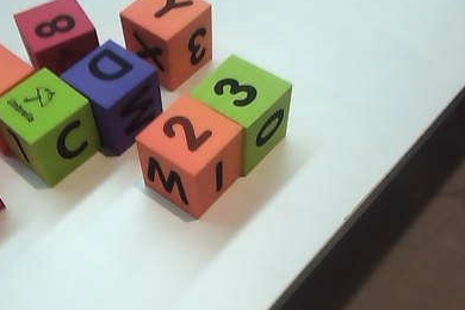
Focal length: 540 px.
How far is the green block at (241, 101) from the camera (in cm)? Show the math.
Actual size ~ 6.7 cm
Endpoints: (214, 72), (278, 141)
Size in the image = sqrt((278 - 214)**2 + (141 - 72)**2) = 94 px
Depth = focal length * actual size / size in the image = 540 * 6.7 / 94 = 38.5 cm
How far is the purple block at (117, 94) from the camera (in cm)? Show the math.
Actual size ~ 5.2 cm
Endpoints: (93, 109), (156, 73)
Size in the image = sqrt((156 - 93)**2 + (109 - 73)**2) = 73 px
Depth = focal length * actual size / size in the image = 540 * 5.2 / 73 = 38.5 cm
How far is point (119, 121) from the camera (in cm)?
38.4
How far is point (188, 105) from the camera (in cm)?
35.9
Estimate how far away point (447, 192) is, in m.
1.218
